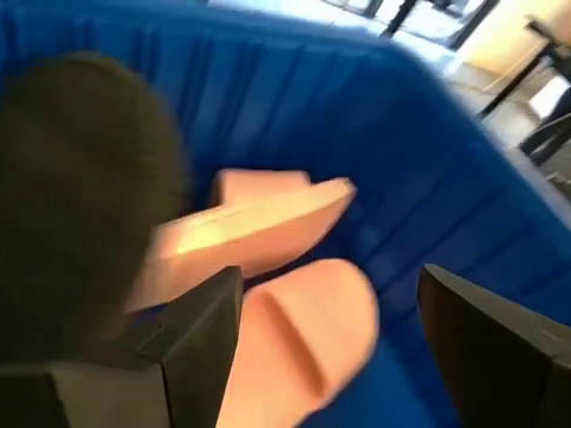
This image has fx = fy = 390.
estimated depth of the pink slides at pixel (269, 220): 10 inches
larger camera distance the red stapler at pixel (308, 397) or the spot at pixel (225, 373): no red stapler in this image
